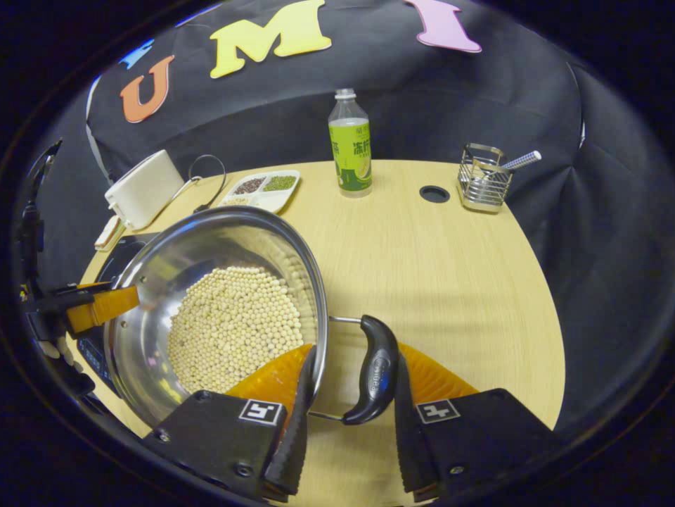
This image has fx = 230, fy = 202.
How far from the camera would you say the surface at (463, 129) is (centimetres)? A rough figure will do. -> 45 cm
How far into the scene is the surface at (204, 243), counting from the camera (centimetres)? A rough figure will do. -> 23 cm
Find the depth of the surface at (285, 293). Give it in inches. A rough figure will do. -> 8 in
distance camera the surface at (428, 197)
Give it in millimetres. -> 368 mm
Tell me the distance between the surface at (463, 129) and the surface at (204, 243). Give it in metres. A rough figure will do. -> 0.65 m
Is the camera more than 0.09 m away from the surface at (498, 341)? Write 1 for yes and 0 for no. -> 1
